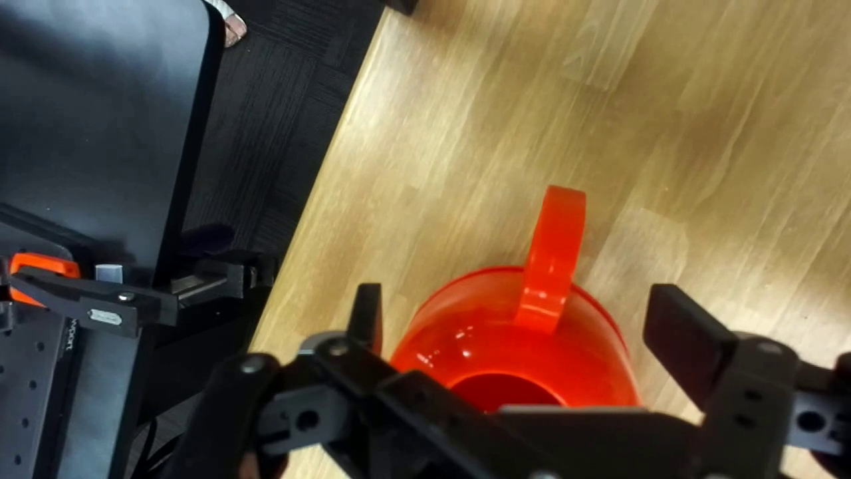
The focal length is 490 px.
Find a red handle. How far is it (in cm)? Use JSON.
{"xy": [556, 240], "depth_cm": 14.6}
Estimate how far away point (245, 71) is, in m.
1.021
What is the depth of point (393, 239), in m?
0.251
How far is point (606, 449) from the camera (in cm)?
8.6
